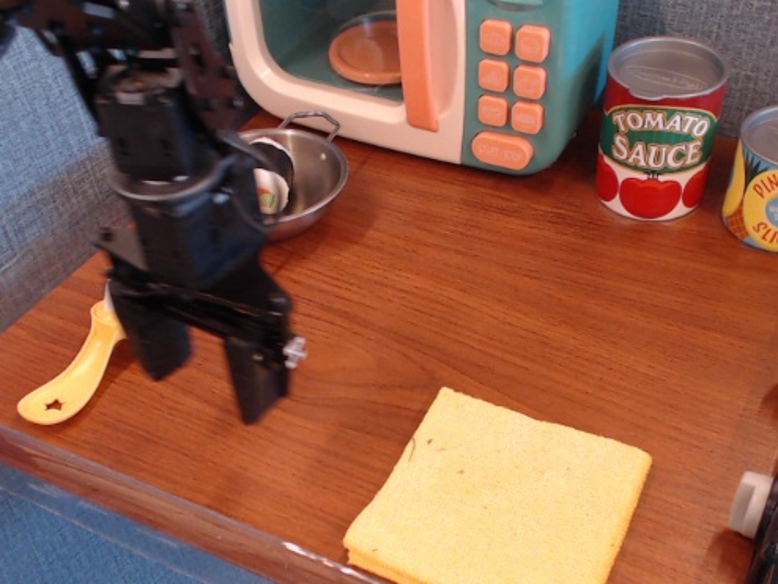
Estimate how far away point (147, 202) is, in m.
0.343
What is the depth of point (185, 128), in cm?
33.7
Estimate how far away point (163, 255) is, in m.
0.371
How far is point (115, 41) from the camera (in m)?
0.296
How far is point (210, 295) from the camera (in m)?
0.373
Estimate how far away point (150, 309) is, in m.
0.415
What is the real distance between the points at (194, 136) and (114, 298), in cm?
9.4
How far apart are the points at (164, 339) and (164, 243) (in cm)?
7.5
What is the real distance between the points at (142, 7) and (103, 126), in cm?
7.2
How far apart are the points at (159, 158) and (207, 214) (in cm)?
3.0
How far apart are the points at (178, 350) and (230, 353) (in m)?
0.071
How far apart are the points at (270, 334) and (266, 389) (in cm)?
3.6
